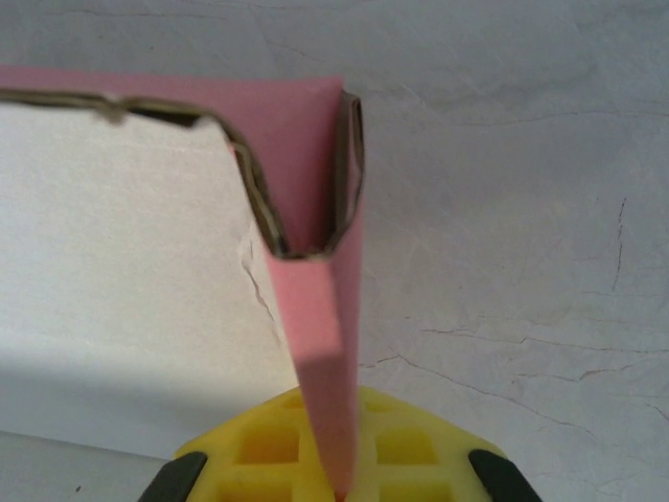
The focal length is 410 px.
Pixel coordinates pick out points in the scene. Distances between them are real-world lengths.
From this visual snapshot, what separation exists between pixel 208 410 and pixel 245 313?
1.74 inches

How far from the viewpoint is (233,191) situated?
0.503 ft

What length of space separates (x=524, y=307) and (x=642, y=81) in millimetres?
132

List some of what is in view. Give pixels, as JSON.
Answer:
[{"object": "paper box", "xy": [315, 315]}]

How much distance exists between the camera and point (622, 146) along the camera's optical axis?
0.204 metres

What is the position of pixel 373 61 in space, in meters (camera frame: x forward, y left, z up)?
(0.188, -0.020, 0.088)

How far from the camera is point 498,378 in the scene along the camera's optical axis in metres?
0.190

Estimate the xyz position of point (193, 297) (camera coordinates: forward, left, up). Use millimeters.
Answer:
(161, 53, -18)

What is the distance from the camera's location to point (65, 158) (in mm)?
151

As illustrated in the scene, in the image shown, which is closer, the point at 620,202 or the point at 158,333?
the point at 158,333

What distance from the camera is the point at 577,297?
0.197m

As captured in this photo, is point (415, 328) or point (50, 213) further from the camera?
point (415, 328)

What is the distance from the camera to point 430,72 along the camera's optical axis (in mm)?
192

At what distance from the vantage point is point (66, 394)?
16.2 centimetres

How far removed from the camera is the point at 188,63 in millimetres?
177

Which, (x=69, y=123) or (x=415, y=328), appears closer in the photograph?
(x=69, y=123)

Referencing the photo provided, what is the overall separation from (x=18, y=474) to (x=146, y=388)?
0.193 ft

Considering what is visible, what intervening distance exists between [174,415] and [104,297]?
55 mm
